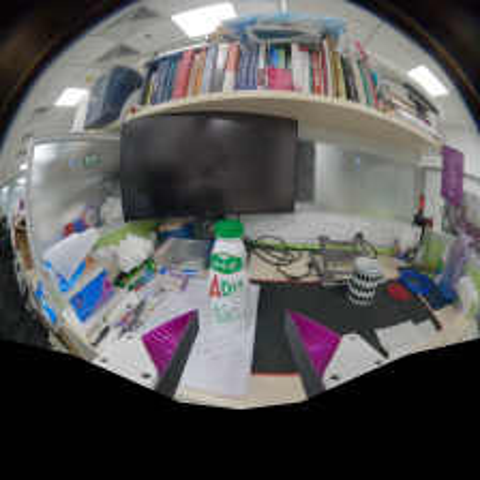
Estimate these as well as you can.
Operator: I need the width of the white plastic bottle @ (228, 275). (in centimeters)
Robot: Around 6cm across.
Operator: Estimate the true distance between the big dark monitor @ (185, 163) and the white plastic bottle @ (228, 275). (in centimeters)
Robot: About 38cm, straight-line.
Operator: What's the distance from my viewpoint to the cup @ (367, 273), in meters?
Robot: 0.34m from the camera.
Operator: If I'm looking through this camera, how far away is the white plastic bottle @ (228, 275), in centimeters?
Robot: Somewhere near 27cm.
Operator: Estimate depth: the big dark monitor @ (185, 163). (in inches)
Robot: Looks like 19in.
